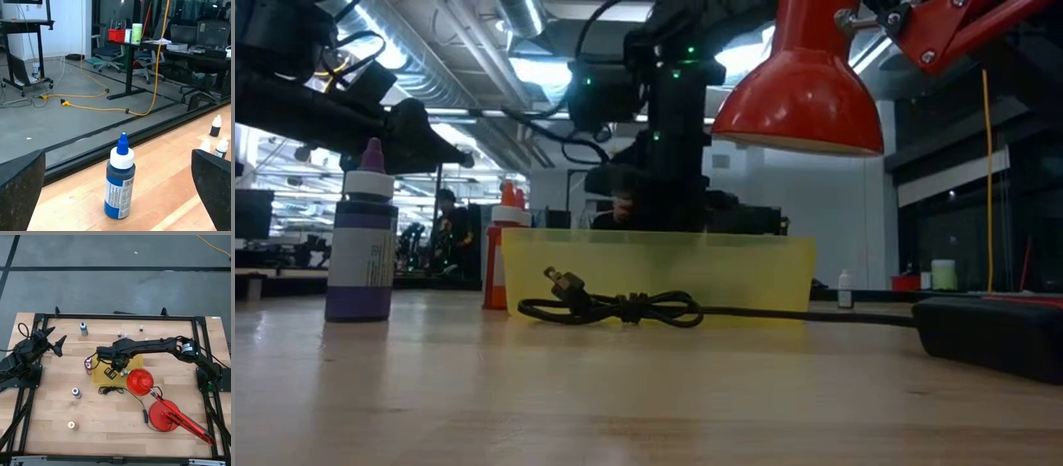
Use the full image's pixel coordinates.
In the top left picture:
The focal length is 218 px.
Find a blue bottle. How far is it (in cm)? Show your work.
Position in the image: (119, 177)
Endpoints: (106, 174), (134, 177)
Size in pixels = √((134 - 106)² + (177 - 174)²) = 28 px
True size ≈ 3.3 cm
Distance = focal length × true size / size in pixels = 218 × 3.3 / 28 = 25.7 cm
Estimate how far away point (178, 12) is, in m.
3.239
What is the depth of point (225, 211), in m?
0.081
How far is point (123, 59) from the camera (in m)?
3.761
